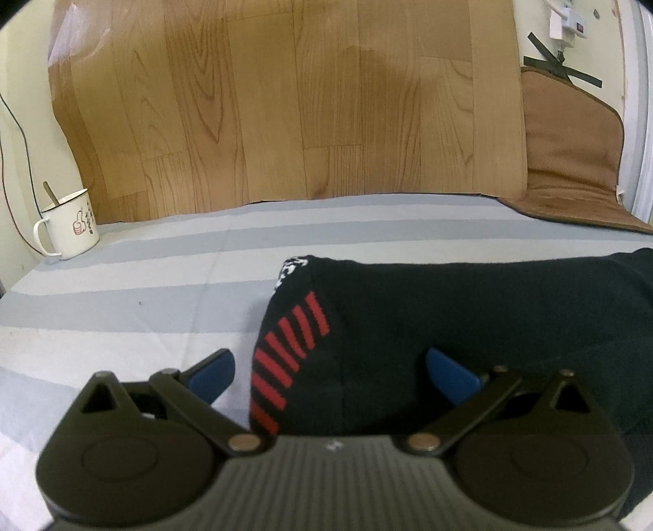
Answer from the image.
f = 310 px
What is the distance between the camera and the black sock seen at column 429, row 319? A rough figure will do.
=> 0.15 meters
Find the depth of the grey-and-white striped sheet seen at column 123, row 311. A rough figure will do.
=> 0.22 meters
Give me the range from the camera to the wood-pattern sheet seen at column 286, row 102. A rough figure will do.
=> 0.37 meters
